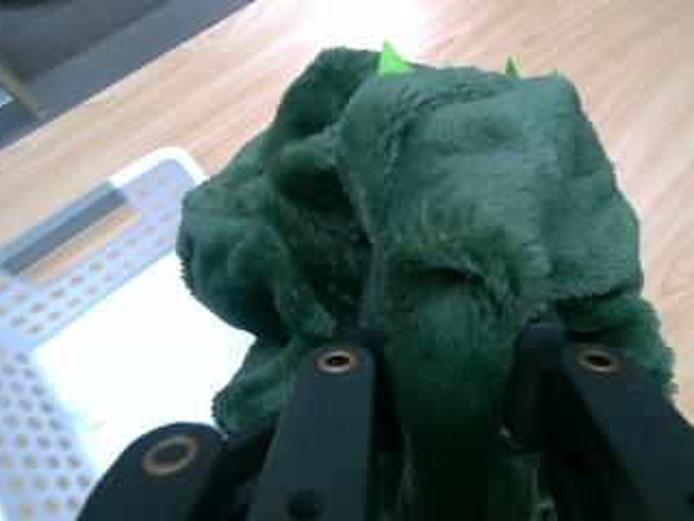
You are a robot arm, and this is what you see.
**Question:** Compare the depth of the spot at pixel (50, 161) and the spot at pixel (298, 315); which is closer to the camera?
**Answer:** The spot at pixel (298, 315)

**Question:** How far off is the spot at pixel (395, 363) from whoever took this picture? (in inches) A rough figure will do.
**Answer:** Around 3 inches

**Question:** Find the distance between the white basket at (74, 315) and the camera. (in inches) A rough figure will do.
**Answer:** Around 14 inches

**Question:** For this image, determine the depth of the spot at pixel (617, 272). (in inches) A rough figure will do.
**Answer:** Around 3 inches

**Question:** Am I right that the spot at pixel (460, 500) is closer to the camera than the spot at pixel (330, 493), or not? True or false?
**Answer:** False

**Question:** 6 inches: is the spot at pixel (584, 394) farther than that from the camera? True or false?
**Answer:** False

